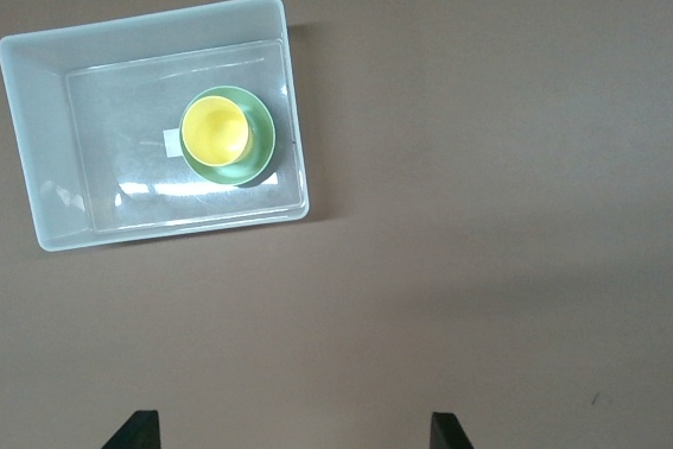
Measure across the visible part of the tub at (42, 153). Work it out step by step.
Actual span ≈ 26.1 cm
Edges: (139, 17), (172, 236)
Apparent span = √((172 − 139)² + (236 − 17)²) = 221 px
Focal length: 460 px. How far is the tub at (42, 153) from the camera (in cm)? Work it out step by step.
Distance = focal length × actual span / apparent span = 460 × 26.1 / 221 = 54.3 cm
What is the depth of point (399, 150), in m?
0.599
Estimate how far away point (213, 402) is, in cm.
65.4
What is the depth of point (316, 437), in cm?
65.6
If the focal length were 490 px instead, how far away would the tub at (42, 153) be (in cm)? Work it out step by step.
Distance = focal length × actual span / apparent span = 490 × 26.1 / 221 = 57.9 cm
